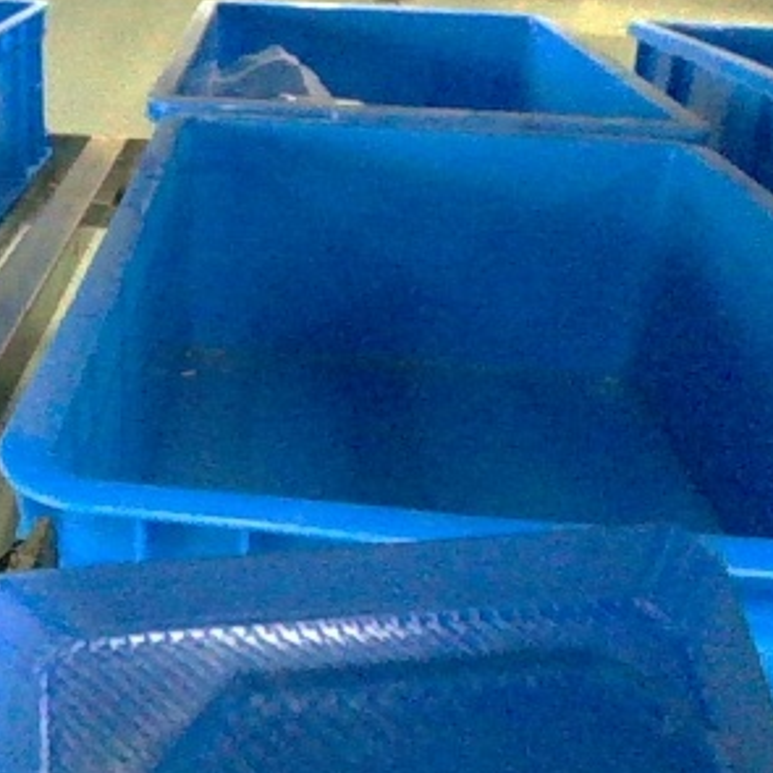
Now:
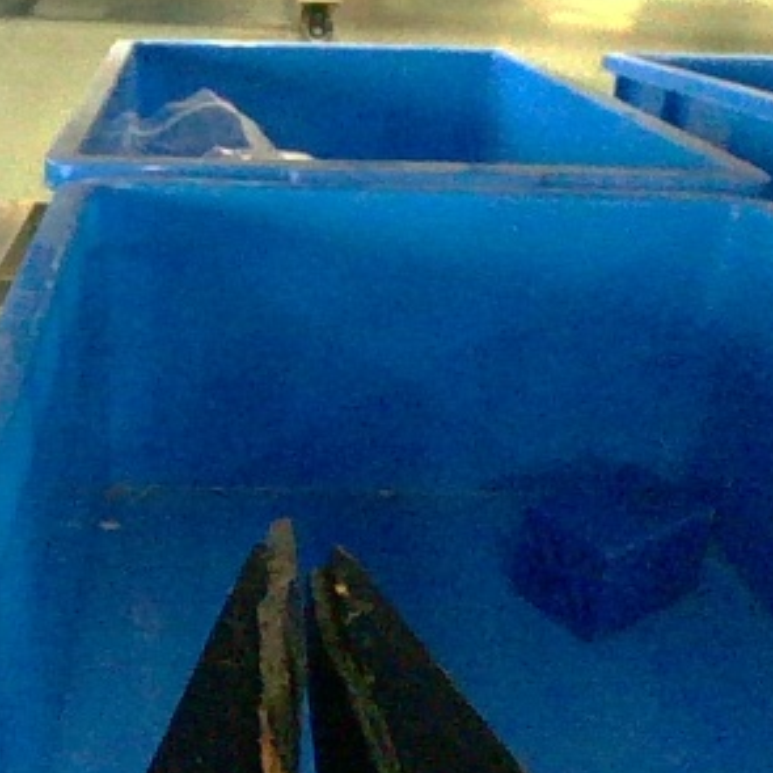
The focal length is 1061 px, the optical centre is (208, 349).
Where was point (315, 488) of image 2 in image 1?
[344, 359]
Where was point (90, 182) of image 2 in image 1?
[183, 115]
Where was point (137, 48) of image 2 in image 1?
[220, 7]
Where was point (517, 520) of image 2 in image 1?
[498, 387]
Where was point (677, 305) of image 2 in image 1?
[629, 225]
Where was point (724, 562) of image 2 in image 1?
[652, 422]
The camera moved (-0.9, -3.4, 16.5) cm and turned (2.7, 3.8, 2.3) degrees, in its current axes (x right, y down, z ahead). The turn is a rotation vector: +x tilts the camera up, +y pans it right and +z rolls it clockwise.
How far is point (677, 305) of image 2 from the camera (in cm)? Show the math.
Same point in image 1: (629, 225)
Lens distortion: small
With the camera's turn undone = (629, 225) rotated by (-2.7, -3.8, -2.3) degrees = (544, 263)
Shift in x = 544 - 677 = -133 px
Pixels from centre = 544 - 208 = 336 px
Depth = (focal length * move right - pixels from centre * move ahead) / shift = (1061 * (-0.9) - 336 * 16.5) / (-133) = (-954.9 - 5544) / (-133) = -6498.9 / (-133) = 48.9 cm
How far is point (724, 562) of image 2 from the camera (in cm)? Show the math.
Same point in image 1: (652, 422)
Lens distortion: small
With the camera's turn undone = (652, 422) rotated by (-2.7, -3.8, -2.3) degrees = (576, 454)
Shift in x = 576 - 724 = -148 px
Pixels from centre = 576 - 208 = 368 px
Depth = (focal length * move right - pixels from centre * move ahead) / shift = (1061 * (-0.9) - 368 * 16.5) / (-148) = (-954.9 - 6072) / (-148) = -7026.9 / (-148) = 47.5 cm
